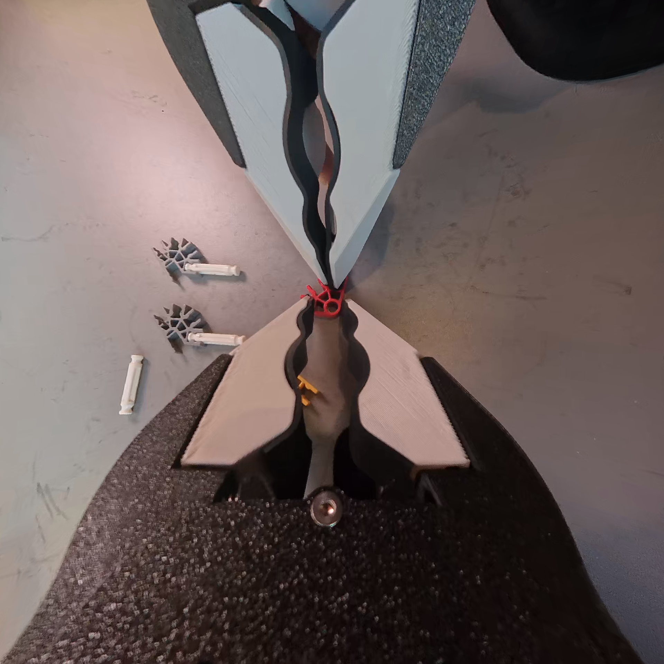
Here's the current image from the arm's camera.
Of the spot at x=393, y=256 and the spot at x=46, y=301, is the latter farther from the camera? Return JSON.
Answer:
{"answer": true}
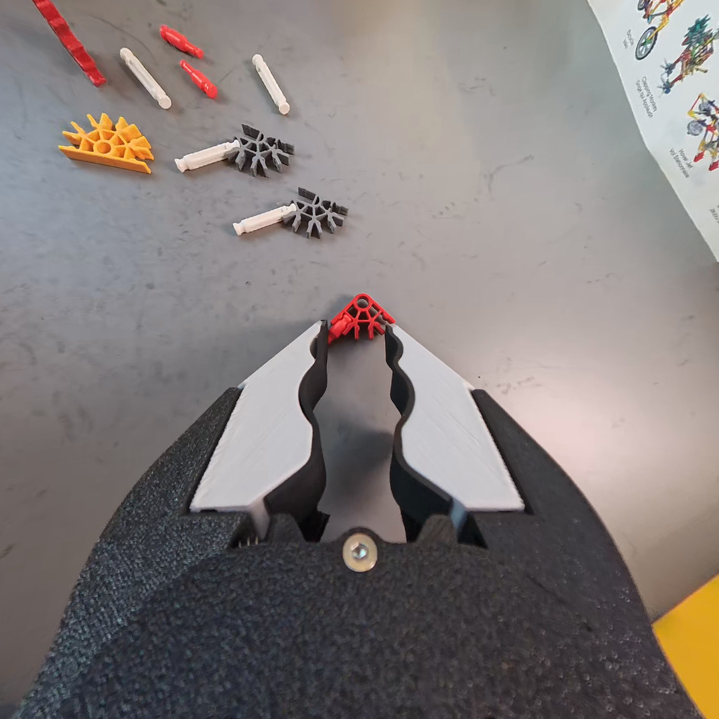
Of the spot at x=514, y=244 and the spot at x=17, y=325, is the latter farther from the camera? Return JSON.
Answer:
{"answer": false}
